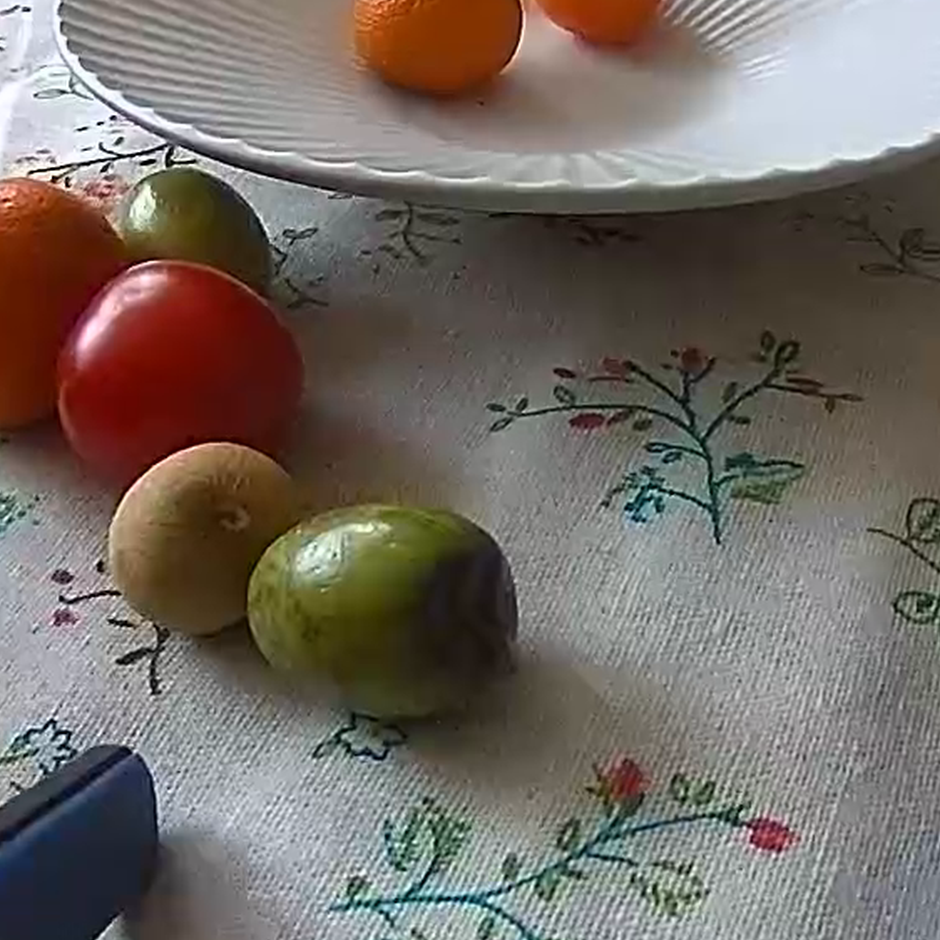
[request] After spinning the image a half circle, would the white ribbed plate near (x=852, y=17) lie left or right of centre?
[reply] Left
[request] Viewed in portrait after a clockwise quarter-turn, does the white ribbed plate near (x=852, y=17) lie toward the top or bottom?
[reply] Bottom
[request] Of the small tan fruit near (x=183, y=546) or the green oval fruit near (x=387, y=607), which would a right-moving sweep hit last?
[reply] The green oval fruit
